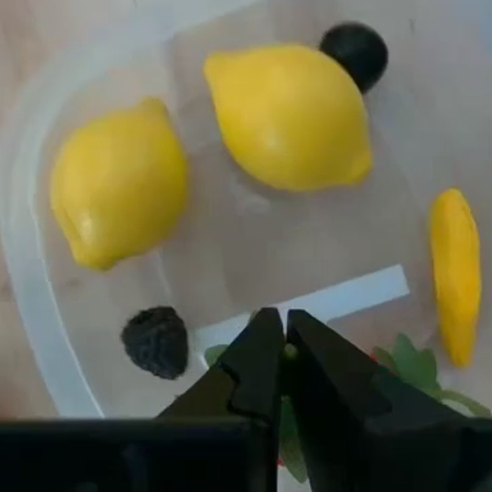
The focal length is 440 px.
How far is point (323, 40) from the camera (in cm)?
14.6
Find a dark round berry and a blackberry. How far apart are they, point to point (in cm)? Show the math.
Dark round berry: pixel (356, 56), depth ~ 14.1 cm
Blackberry: pixel (155, 343), depth ~ 16.0 cm
Offset across the image ~ 11.7 cm
Depth offset = 16.0 - 14.1 = 1.9 cm
Total distance = sqrt(offset across the image**2 + depth offset**2) = sqrt(11.7**2 + 1.9**2) = 11.9 cm
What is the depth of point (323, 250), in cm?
18.1
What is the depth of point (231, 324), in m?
0.18
